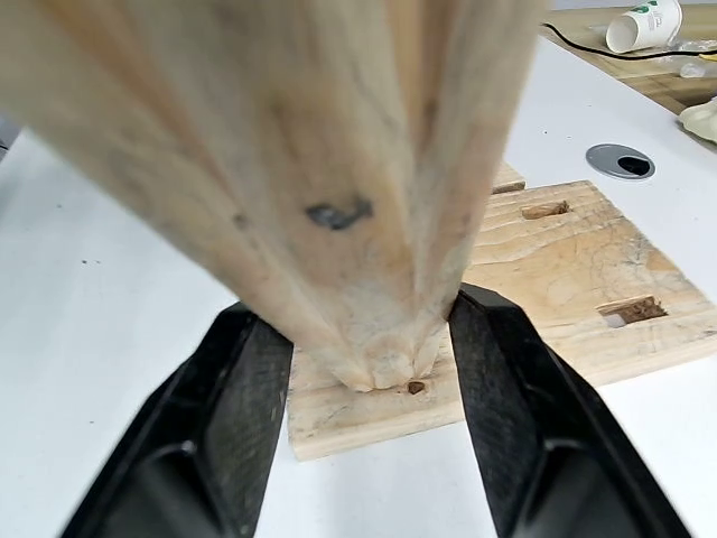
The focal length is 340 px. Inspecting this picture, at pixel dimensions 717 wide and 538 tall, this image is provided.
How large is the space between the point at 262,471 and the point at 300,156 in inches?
2.46

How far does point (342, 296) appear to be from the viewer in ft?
0.22

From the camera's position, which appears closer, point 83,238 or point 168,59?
point 168,59

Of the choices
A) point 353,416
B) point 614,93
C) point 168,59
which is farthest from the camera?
point 614,93

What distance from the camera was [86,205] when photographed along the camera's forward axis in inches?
11.18

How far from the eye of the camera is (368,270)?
6.2 centimetres

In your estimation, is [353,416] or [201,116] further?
[353,416]

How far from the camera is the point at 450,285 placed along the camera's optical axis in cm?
7.6

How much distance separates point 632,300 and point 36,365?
329 mm

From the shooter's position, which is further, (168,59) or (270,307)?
(270,307)

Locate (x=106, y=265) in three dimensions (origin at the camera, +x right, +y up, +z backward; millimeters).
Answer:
(-182, 12, -242)

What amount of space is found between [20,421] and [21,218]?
0.19m

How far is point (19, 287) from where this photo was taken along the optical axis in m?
0.23

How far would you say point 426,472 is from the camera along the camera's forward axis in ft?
0.50

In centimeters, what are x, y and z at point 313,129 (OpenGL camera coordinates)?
(-0.7, 2.1, -4.6)

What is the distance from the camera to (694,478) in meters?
0.14

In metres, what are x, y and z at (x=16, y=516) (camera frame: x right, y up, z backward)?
(-0.158, -0.106, -0.149)

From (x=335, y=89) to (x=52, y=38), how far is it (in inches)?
1.23

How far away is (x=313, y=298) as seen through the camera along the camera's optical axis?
0.220 feet

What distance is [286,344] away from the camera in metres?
0.08

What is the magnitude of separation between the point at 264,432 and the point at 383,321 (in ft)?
0.11

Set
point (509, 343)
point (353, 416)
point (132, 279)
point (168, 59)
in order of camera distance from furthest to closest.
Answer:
point (132, 279) → point (353, 416) → point (509, 343) → point (168, 59)
